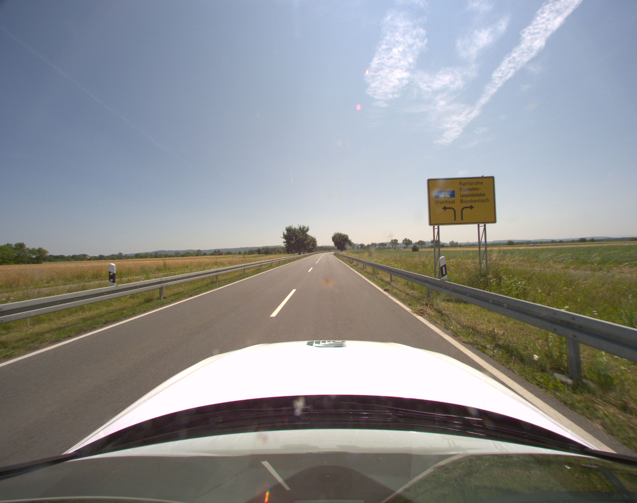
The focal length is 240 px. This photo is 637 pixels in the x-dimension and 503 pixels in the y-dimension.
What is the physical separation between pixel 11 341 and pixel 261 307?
441cm

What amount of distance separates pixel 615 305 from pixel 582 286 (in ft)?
3.80

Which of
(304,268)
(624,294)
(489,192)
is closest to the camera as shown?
(624,294)

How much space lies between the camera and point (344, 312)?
585cm

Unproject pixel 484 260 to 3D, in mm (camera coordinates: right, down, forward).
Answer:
(10810, 683, 15932)

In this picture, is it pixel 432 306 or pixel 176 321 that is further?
pixel 432 306

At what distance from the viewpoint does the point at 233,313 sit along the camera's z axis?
5985 mm

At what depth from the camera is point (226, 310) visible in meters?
6.35

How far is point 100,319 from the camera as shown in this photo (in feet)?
17.9

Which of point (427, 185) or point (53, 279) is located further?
point (53, 279)

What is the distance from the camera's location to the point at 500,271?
311 inches

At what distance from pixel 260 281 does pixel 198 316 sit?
260 inches

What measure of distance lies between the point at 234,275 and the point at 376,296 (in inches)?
399

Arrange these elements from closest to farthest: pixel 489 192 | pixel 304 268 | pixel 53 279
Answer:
1. pixel 489 192
2. pixel 53 279
3. pixel 304 268

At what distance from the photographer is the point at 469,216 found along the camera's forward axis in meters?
8.92

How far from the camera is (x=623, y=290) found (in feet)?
15.5

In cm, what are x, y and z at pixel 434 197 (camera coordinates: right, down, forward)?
(418, -194, 894)

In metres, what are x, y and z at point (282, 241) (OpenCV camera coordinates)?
(-12.71, -2.61, 75.27)

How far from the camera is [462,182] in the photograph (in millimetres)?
8907

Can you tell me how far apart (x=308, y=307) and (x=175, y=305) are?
397cm

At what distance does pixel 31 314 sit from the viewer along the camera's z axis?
4286mm

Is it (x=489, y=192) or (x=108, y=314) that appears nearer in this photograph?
(x=108, y=314)

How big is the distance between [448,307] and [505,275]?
299 centimetres
